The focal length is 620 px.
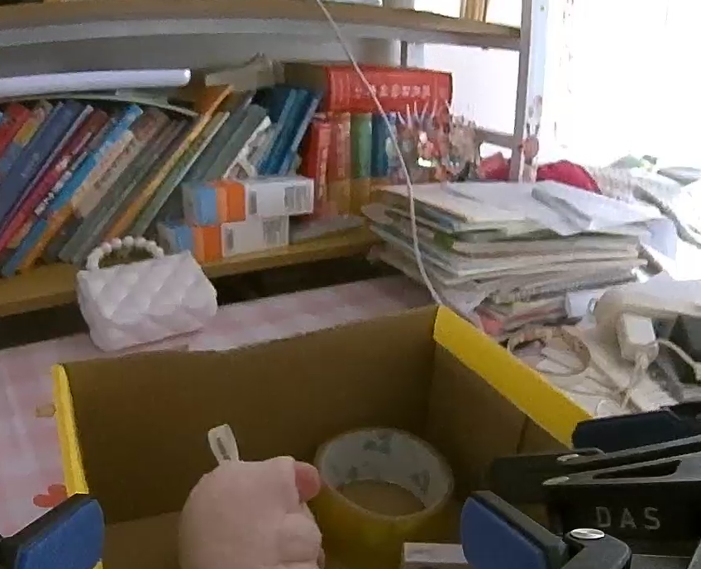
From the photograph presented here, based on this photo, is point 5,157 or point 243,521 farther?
point 5,157

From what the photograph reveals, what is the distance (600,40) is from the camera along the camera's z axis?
1.339m

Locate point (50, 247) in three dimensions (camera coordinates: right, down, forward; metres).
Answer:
(-0.331, -0.047, 0.629)

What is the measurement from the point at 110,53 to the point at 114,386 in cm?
52.0

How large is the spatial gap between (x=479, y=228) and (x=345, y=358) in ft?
0.916

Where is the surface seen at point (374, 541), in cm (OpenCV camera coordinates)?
(1.5, 13.8, 31.4)

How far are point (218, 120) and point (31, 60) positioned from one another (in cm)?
23.4

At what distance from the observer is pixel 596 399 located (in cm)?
52.0

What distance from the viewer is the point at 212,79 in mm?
732

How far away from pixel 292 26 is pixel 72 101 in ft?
0.884

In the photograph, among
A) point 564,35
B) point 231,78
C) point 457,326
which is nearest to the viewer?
point 457,326

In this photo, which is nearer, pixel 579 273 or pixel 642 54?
pixel 579 273

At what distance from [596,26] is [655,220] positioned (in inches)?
34.06

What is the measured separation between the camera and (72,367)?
0.964 feet

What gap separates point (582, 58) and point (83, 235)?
119.1cm

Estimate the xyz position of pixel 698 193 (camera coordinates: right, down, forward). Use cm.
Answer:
(87.5, -24.7, 136.8)

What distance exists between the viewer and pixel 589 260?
2.137ft

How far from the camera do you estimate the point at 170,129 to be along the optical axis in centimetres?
66.3

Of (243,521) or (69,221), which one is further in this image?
(69,221)

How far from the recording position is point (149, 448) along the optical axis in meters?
0.326

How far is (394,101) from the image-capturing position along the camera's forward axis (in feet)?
2.747

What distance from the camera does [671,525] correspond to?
0.133 m

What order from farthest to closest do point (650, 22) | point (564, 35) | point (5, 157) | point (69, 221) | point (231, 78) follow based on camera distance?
point (650, 22)
point (564, 35)
point (231, 78)
point (69, 221)
point (5, 157)
